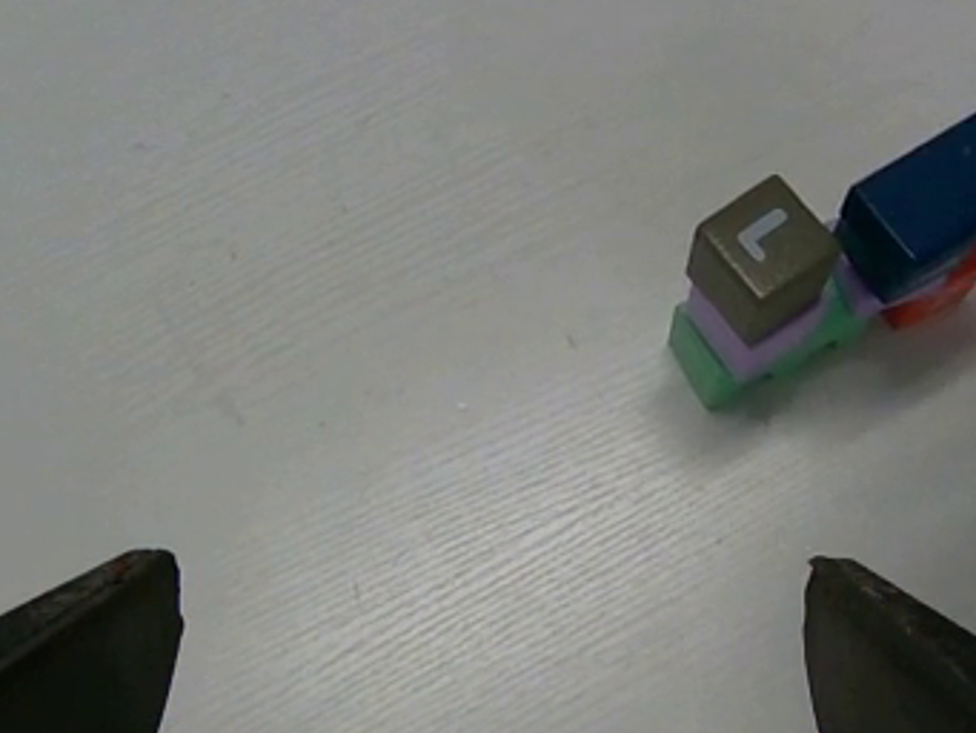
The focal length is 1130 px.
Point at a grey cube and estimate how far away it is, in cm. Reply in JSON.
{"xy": [759, 259], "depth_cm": 30.1}
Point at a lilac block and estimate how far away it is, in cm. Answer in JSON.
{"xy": [748, 359], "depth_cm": 33.3}
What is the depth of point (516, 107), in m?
0.419
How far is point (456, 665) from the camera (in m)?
0.362
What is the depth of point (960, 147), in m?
0.309
